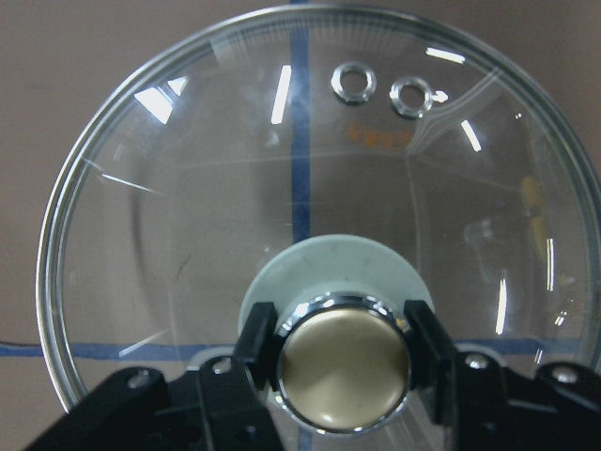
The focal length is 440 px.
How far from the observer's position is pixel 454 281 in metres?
0.230

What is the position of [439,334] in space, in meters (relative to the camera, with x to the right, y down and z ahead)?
(0.038, 0.032, 0.128)

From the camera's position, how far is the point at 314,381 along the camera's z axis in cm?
12.5

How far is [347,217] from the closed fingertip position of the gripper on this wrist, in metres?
0.081

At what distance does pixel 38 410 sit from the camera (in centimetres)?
24.0

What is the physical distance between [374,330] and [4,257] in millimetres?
209

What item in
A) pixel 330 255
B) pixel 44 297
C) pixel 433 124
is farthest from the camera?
pixel 433 124

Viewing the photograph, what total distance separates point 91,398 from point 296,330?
0.053m

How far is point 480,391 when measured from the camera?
9.6 centimetres

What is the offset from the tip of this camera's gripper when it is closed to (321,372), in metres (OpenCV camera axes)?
(-0.008, 0.004, -0.034)

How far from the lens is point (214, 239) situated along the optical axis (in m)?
0.226

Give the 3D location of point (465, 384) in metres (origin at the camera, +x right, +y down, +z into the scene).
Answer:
(0.035, 0.036, 0.099)

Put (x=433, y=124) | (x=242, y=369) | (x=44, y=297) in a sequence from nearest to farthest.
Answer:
(x=242, y=369) → (x=44, y=297) → (x=433, y=124)

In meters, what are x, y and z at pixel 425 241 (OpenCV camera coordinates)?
(0.060, 0.009, 0.226)

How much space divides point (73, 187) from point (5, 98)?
0.090 m

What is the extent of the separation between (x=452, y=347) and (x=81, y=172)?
0.153m

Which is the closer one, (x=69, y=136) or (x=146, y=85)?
(x=146, y=85)

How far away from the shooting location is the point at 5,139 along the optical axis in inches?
8.74

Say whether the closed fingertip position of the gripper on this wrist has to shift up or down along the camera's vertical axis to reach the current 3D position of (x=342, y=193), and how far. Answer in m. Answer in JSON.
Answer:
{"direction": "up", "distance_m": 0.054}

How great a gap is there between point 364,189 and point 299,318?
110mm

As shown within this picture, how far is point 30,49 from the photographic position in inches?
8.57

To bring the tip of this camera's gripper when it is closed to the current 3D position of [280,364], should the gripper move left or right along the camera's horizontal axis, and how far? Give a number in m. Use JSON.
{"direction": "left", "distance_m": 0.019}

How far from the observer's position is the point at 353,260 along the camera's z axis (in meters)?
0.143

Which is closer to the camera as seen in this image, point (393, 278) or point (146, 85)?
point (393, 278)

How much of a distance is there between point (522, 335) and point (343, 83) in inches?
6.18

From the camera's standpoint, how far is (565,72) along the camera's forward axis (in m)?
0.215
